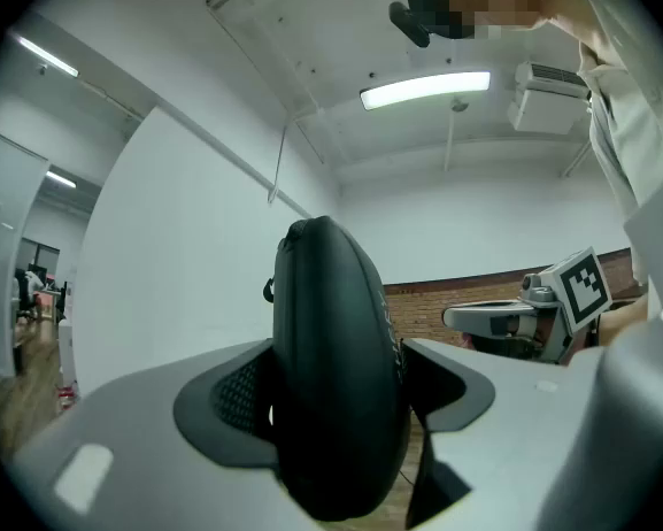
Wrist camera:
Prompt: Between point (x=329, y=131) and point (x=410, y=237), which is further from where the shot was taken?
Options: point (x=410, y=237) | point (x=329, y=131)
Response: point (x=410, y=237)

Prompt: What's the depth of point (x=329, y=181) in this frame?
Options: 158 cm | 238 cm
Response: 238 cm

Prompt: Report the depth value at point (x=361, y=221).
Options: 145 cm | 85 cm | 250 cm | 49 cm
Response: 250 cm

